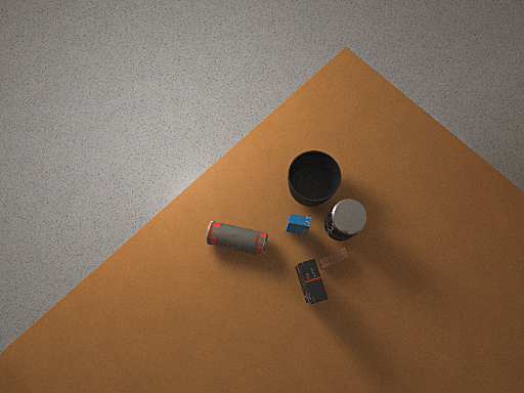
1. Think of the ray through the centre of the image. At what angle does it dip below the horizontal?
about 75°
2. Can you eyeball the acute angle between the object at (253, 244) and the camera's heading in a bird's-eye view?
about 75°
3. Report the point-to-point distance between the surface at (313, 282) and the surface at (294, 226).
about 12.7 centimeters
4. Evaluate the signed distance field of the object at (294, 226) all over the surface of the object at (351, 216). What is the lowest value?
about 4.2 centimeters
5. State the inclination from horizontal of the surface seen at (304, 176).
about 0°
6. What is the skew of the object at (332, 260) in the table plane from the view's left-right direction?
about 25°
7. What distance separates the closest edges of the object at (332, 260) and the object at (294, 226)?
about 6.5 centimeters
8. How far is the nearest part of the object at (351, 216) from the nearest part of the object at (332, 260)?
about 1.7 centimeters
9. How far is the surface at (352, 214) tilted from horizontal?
about 0°
